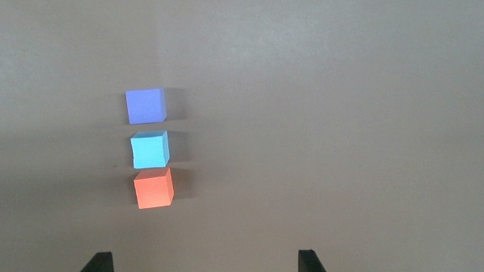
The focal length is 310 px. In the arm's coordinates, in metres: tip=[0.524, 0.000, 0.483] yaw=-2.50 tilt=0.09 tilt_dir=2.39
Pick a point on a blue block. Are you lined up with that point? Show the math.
Blue block: at (146, 104)
Where the gripper would land: (215, 122)
Error right in the picture ≈ -0.123 m
Error up in the picture ≈ 0.044 m
Picture right, in the arm's axes = (cos(yaw), sin(yaw)) = (cos(-2.50), sin(-2.50)) = (-0.801, -0.598)
Picture up, in the arm's axes = (-sin(yaw), cos(yaw)) = (0.598, -0.801)
Move = error right × picture right + error up × picture up = -0.123 × (-0.801, -0.598) + 0.044 × (0.598, -0.801) = (0.125, 0.038) m
Target = tip + move = (0.524, 0.000) + (0.125, 0.038) = (0.649, 0.038) m
Length of the move = √(0.125² + 0.038²) = 0.131 m
Lined up (within 0.02 m)? 0.131 ≥ 0.02, so no
